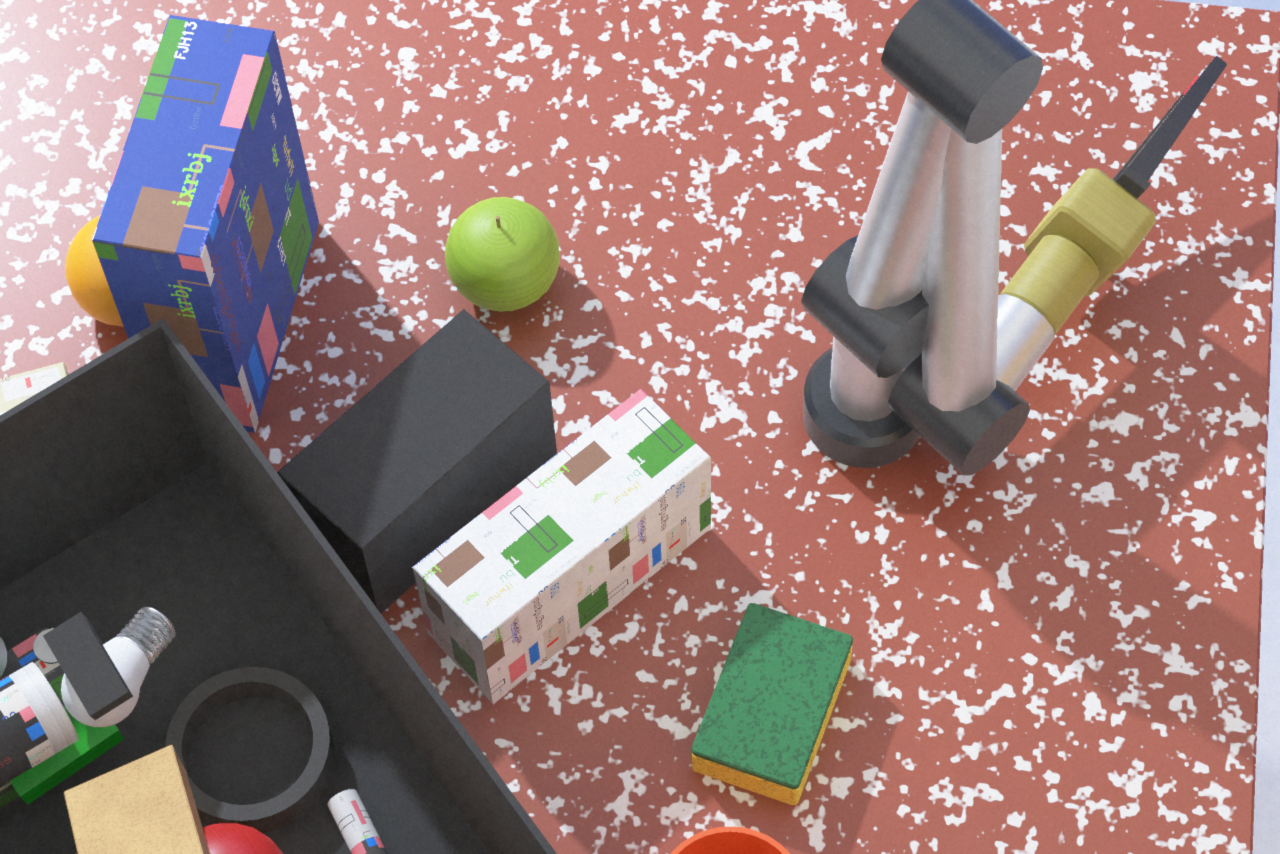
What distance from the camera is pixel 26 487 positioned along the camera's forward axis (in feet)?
5.342

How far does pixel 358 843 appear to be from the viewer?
5.242ft

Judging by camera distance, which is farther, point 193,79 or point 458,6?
point 458,6

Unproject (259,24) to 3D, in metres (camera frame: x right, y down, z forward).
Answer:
(-0.256, -0.271, 1.894)

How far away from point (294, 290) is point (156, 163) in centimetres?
20.8

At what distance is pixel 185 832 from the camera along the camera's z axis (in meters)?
1.460

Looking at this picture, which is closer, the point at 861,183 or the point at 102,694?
the point at 102,694

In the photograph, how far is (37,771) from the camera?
1.580 m

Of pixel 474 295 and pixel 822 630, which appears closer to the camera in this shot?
pixel 822 630

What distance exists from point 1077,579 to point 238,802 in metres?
0.513

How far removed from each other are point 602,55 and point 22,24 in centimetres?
39.3

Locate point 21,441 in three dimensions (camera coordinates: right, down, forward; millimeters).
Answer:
(-349, 8, 1589)

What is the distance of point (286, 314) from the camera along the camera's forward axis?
1774 mm

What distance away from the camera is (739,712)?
161.7 cm

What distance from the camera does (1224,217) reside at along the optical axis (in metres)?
1.804

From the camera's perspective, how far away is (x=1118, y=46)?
6.131 ft

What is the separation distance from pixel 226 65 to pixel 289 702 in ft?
1.222

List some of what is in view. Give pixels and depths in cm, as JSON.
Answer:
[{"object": "box", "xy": [212, 207], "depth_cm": 157.8}]
